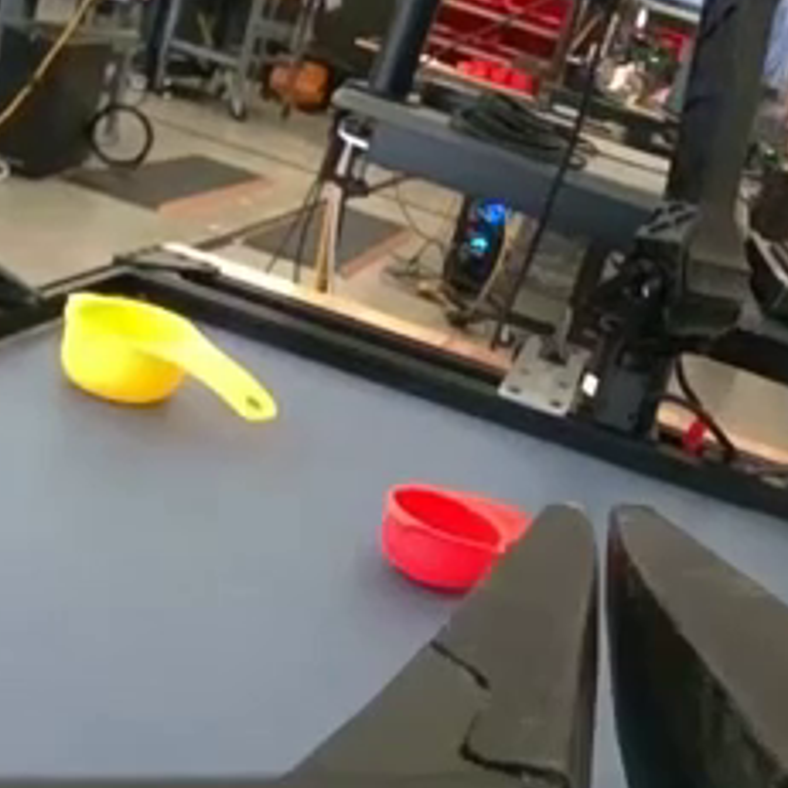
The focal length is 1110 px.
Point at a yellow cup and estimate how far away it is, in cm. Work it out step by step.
Location: (138, 349)
Edges: (61, 342), (244, 368)
Span in the image = sqrt((244 - 61)**2 + (368 - 342)**2) = 185 px
Physical span ~ 10.3 cm
Depth = focal length * physical span / span in the image = 1110 * 10.3 / 185 = 61.8 cm
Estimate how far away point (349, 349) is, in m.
0.791
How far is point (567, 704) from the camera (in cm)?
6.6
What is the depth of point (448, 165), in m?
1.171
